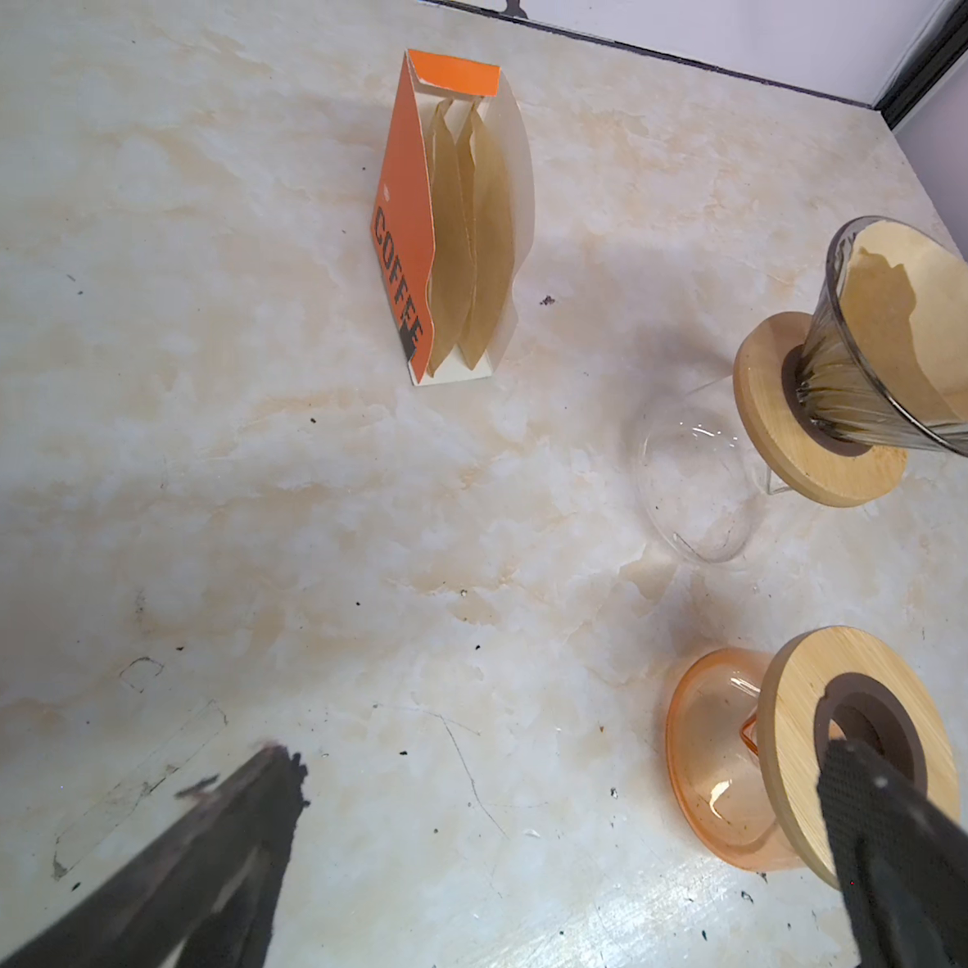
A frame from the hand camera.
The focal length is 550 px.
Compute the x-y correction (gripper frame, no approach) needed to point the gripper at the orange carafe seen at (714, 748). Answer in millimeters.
92 mm right, 185 mm down.
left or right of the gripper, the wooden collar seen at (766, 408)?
Right.
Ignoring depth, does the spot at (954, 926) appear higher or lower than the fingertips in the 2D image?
Lower.
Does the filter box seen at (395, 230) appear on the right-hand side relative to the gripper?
No.
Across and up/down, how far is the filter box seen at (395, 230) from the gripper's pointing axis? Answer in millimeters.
90 mm left, 60 mm up.
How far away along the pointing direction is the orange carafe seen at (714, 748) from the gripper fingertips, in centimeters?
15.1 cm.
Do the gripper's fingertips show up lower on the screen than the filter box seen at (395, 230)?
Yes.
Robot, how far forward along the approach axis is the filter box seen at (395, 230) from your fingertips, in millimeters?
284 mm.
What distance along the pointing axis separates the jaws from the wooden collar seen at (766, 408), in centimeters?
18.0 cm.
